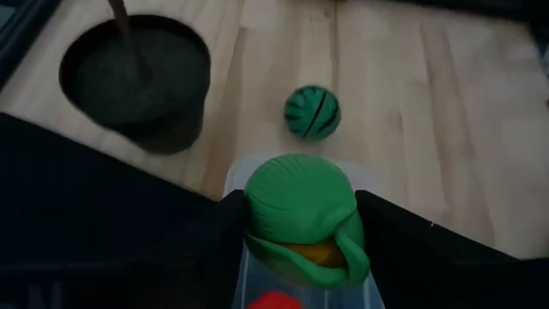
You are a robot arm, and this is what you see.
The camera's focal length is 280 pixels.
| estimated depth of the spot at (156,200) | 28.2 cm. |
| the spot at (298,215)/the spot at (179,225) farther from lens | The spot at (179,225). |
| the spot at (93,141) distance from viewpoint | 30.9 cm. |
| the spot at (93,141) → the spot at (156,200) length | 10.7 cm. |
